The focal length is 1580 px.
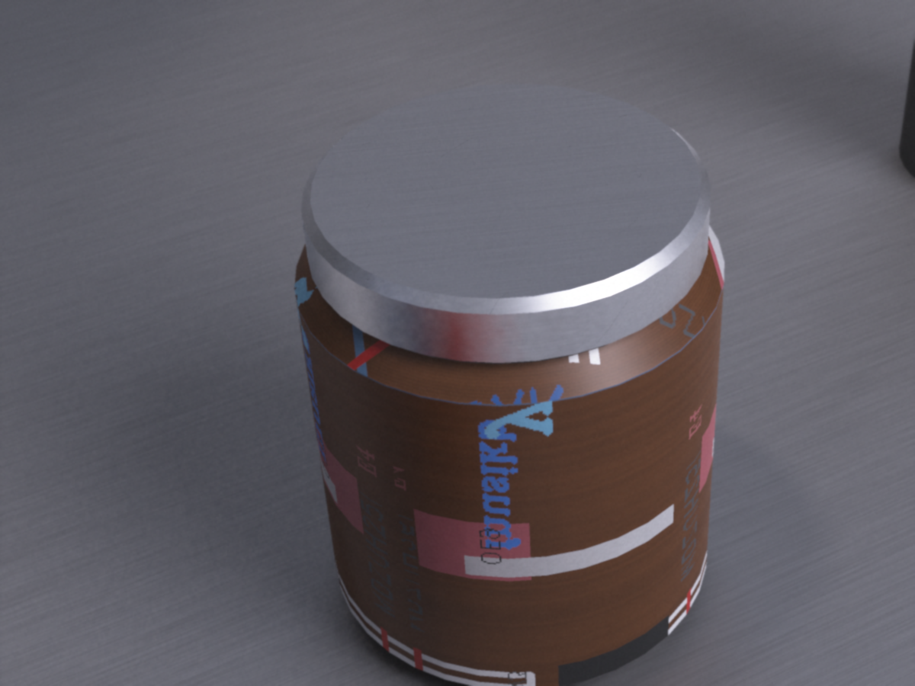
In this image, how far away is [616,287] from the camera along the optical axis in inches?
11.04

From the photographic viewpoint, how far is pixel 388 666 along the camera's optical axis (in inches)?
13.80

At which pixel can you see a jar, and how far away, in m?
[514,378], 0.286 m

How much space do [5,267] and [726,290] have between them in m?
0.216

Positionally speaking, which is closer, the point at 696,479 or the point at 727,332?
the point at 696,479

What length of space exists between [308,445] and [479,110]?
0.389 ft

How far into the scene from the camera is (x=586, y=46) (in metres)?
0.568

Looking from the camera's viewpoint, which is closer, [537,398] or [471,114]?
[537,398]

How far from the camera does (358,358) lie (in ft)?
0.970

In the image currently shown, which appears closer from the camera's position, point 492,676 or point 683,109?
point 492,676

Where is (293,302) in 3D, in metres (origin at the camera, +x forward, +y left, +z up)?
(0.457, 0.048, 0.012)

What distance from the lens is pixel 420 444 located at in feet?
0.974

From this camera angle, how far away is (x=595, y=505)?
30.5cm

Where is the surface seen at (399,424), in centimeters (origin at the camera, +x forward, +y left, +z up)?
(29.7, 1.1, -1.5)

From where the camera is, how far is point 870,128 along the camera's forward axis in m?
0.514

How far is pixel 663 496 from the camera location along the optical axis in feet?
1.037

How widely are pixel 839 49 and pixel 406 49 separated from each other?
0.505ft

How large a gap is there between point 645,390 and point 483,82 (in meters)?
0.278
